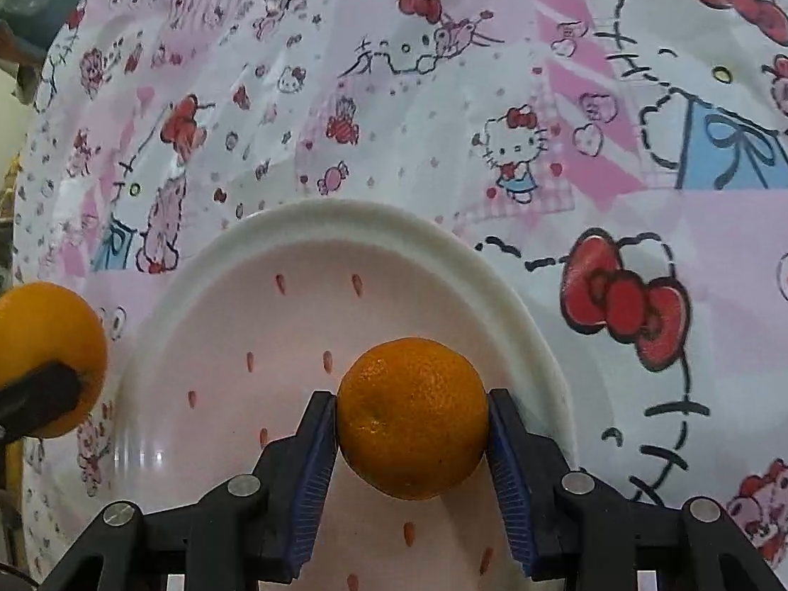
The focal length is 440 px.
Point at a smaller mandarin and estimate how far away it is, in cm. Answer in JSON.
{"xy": [412, 417], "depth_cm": 10.1}
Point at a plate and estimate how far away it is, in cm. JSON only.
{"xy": [358, 225], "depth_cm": 15.6}
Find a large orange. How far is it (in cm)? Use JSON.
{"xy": [42, 349], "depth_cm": 11.0}
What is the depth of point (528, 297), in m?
0.134
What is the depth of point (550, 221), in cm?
13.7
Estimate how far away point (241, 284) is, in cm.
17.9
